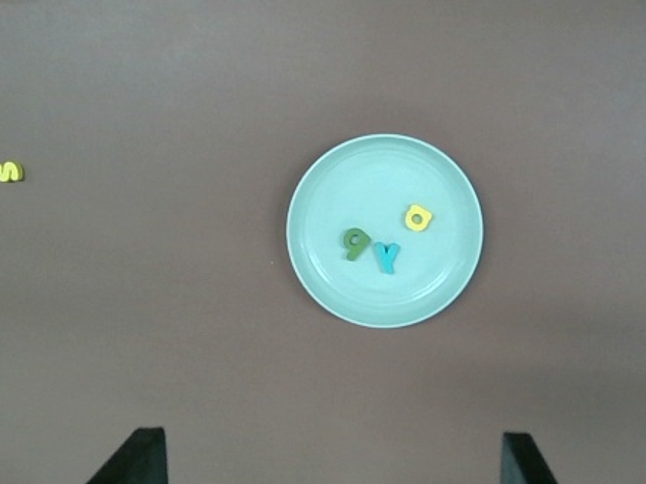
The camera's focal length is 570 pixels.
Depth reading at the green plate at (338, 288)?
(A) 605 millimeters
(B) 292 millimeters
(A)
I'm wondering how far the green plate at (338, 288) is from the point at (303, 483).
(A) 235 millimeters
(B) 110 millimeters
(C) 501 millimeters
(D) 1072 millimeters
(A)
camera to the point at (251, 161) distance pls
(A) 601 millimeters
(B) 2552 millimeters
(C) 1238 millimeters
(A)
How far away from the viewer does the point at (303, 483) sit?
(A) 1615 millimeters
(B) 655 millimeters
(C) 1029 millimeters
(B)
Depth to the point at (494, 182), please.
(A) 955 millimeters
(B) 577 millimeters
(B)
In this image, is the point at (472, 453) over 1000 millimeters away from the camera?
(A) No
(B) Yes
(A)
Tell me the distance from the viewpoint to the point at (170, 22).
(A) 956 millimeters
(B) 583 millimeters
(B)
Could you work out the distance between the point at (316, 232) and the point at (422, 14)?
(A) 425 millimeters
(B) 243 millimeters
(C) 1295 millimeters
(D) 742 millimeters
(B)
